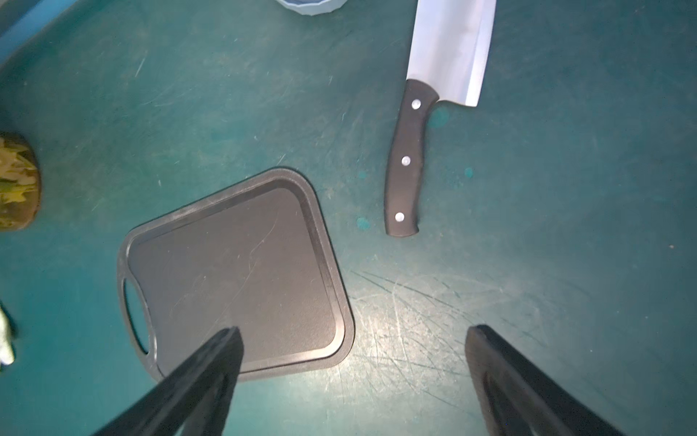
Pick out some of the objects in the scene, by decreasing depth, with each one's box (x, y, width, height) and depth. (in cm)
- white object: [407, 0, 89, 107]; 21.5 cm
- cleaver knife: [384, 0, 112, 237]; 21.5 cm

